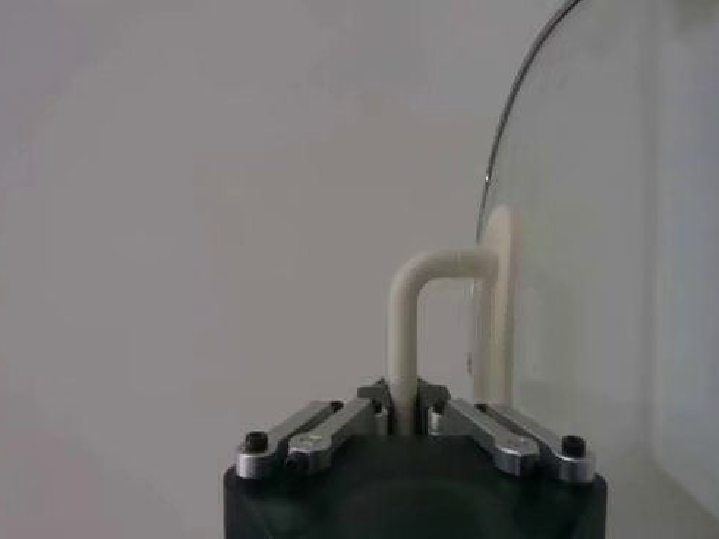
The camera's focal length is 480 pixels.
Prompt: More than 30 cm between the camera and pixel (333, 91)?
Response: yes

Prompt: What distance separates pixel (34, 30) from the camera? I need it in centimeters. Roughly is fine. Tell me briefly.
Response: Relative to the camera, pixel (34, 30) sits at a depth of 60 cm.

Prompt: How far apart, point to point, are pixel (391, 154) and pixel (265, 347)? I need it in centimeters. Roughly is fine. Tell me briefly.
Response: Straight-line distance, pixel (391, 154) to pixel (265, 347): 28 cm.

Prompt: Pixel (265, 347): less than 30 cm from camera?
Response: no

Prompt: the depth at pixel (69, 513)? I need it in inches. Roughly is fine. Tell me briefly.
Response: In this image, the depth of pixel (69, 513) is roughly 25 in.

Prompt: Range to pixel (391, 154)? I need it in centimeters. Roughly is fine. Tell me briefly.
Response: Seen from the camera, pixel (391, 154) lies at a depth of 57 cm.

